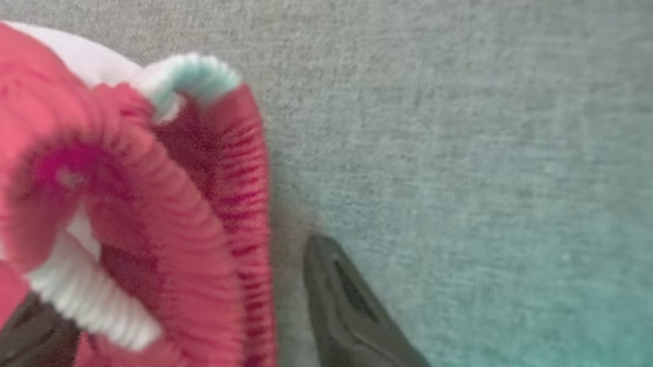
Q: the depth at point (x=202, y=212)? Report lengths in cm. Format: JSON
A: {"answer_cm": 8.0}
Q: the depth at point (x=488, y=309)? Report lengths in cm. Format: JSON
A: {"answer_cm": 8.8}
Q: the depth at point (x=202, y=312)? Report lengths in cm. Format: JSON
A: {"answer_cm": 8.0}
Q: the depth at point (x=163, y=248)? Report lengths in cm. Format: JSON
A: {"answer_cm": 8.0}
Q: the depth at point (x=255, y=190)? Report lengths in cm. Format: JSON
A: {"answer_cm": 8.9}
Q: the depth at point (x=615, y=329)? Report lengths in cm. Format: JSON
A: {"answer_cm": 8.4}
